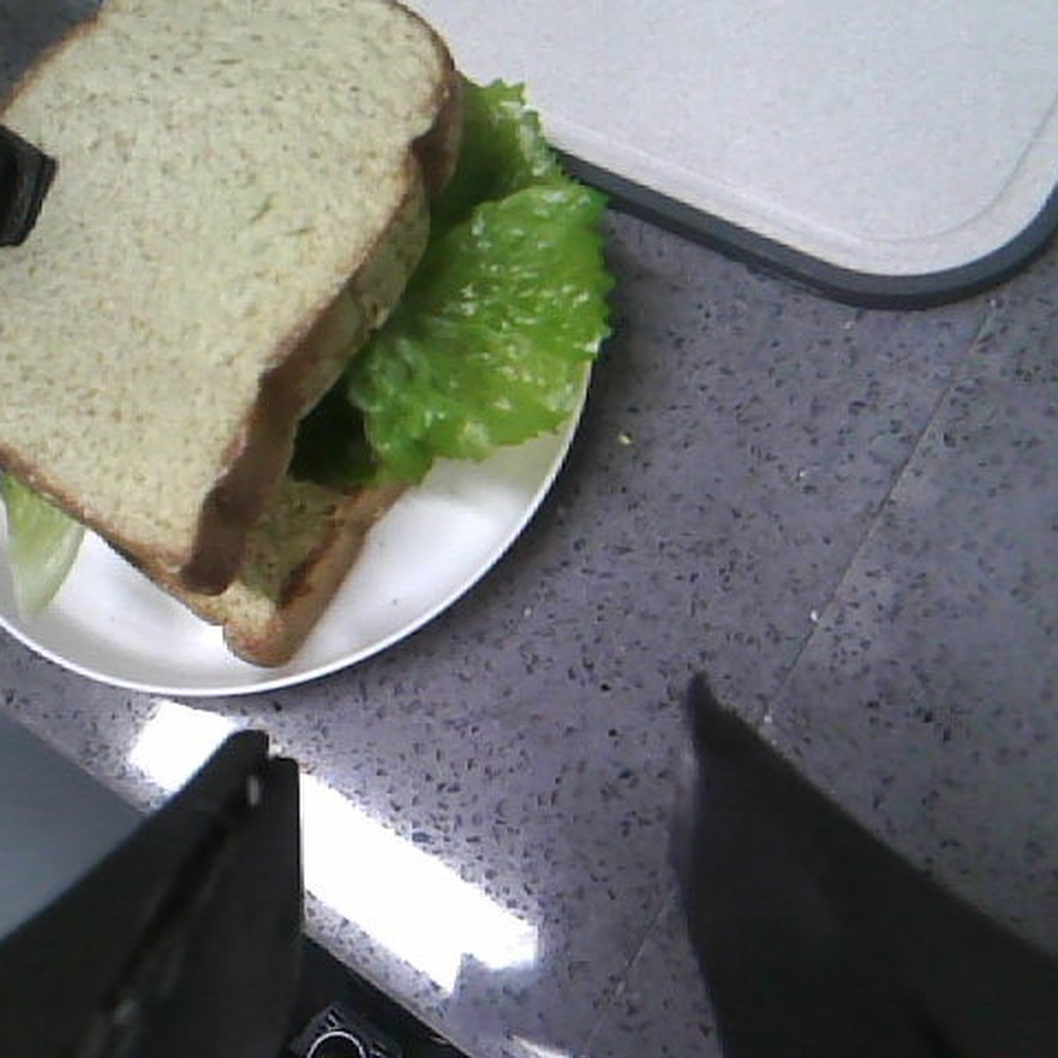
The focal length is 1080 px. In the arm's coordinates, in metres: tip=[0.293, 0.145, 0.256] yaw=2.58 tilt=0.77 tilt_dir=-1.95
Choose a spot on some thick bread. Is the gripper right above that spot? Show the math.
Thick bread: pixel (254, 148)
Where the gripper would land: (596, 879)
Gap right in the image ≈ -0.061 m
Gap up in the image ≈ 0.153 m
Image right, in the arm's axes = (cos(yaw), sin(yaw)) = (cos(2.58), sin(2.58)) = (-0.846, 0.533)
Image up, in the arm's axes = (-sin(yaw), cos(yaw)) = (-0.533, -0.846)
Move = gap right * image right + gap up * image up = -0.061 * (-0.846, 0.533) + 0.153 * (-0.533, -0.846) = (-0.030, -0.162) m
New position = tip + move = (0.293, 0.145) + (-0.030, -0.162) = (0.263, -0.017) m
Length of the move = sqrt((-0.030)^2 + (-0.162)^2) = 0.165 m
Lined up (within 0.02 m)? 0.165 >= 0.02, so no
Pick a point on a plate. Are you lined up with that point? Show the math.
Plate: pixel (111, 627)
Where the gripper would land: (596, 879)
Gap right in the image ≈ -0.119 m
Gap up in the image ≈ 0.063 m
Image right, in the arm's axes = (cos(yaw), sin(yaw)) = (cos(2.58), sin(2.58)) = (-0.846, 0.533)
Image up, in the arm's axes = (-sin(yaw), cos(yaw)) = (-0.533, -0.846)
Move = gap right * image right + gap up * image up = -0.119 * (-0.846, 0.533) + 0.063 * (-0.533, -0.846) = (0.067, -0.117) m
New position = tip + move = (0.293, 0.145) + (0.067, -0.117) = (0.360, 0.028) m
Length of the move = sqrt(0.067^2 + (-0.117)^2) = 0.135 m
Lined up (within 0.02 m)? 0.135 >= 0.02, so no
